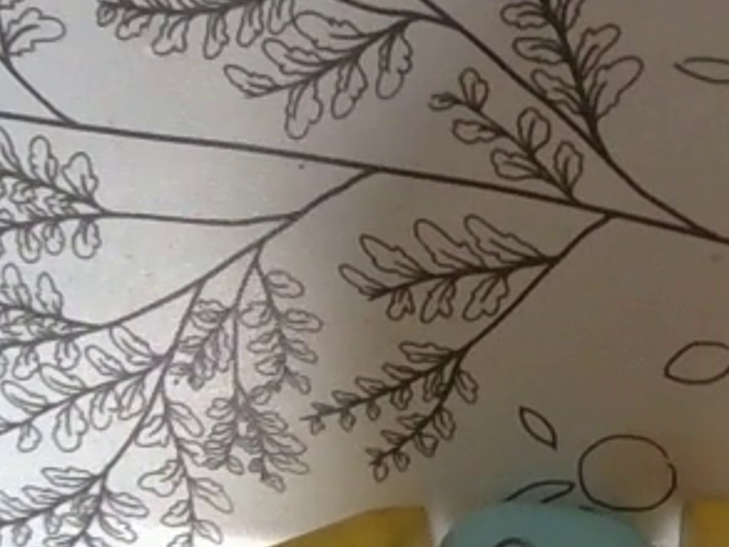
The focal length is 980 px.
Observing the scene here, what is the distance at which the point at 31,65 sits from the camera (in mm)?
88

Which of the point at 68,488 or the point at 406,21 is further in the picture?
the point at 68,488

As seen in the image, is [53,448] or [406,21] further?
[53,448]

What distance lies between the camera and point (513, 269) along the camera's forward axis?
8.3cm

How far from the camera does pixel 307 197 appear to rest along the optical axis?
3.38 inches

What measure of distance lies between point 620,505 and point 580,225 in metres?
0.029

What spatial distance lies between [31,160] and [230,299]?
2.1 centimetres

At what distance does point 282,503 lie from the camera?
0.335 ft

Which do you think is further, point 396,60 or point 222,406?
point 222,406

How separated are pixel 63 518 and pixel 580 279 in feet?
0.203

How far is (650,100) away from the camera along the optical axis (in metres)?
0.073

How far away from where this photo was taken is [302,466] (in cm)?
9.9

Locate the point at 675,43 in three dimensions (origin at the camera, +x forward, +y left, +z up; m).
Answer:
(0.071, -0.024, 0.018)

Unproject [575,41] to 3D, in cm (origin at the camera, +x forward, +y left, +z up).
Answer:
(7.3, -1.6, 1.8)

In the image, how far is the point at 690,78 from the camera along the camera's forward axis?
72 millimetres

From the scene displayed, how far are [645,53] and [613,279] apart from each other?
0.020 meters

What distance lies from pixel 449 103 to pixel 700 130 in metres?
0.020

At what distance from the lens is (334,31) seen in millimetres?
78

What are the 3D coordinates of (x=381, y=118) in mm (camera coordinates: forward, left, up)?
(81, -2, 13)

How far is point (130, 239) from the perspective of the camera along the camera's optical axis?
3.66 inches
